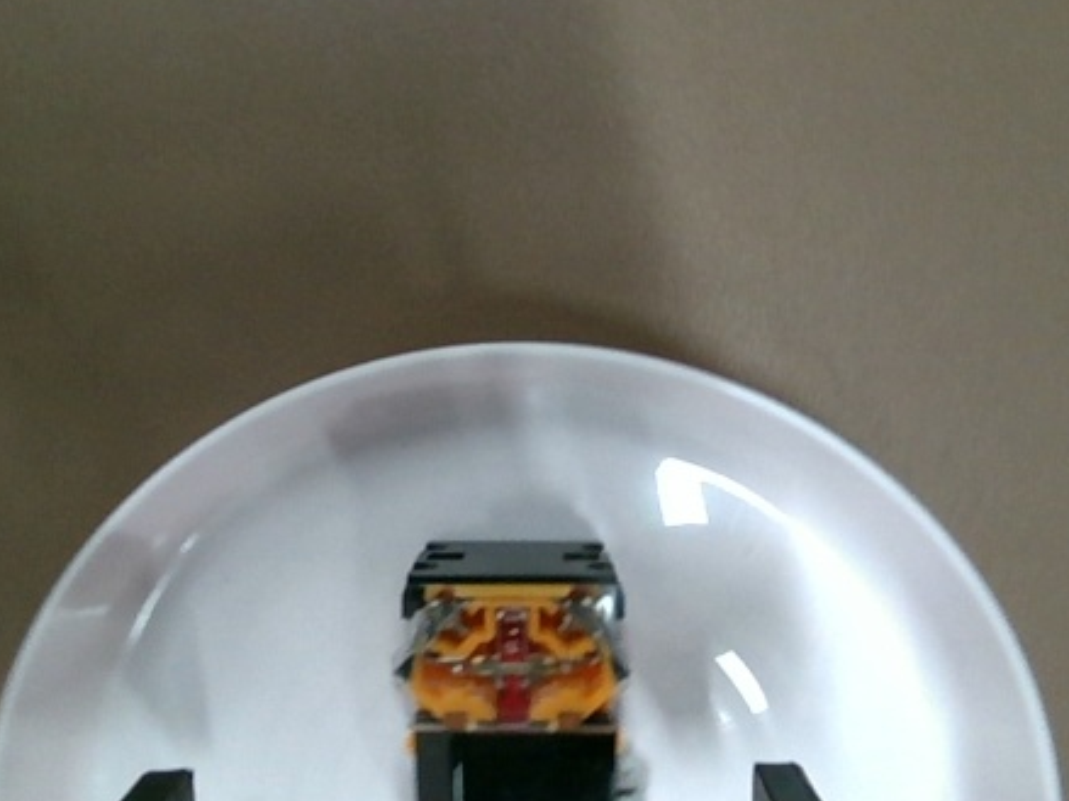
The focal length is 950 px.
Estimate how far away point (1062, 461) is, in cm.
17.1
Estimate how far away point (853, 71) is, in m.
0.161
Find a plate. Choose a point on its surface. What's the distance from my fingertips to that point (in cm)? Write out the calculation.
Where the fingertips would meet: pixel (473, 782), depth: about 16.4 cm
Plate: pixel (809, 624), depth: about 16.7 cm
Ahead = object depth - fingertip depth = 16.7 - 16.4 = 0.3 cm
Right of the fingertips: about 5.9 cm
Down from the fingertips: about -2.7 cm
Straight-line distance = sqrt(ahead^2 + right^2 + down^2) = sqrt(0.3^2 + 5.9^2 + (-2.7)^2) = 6.5 cm
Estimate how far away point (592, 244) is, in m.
0.165
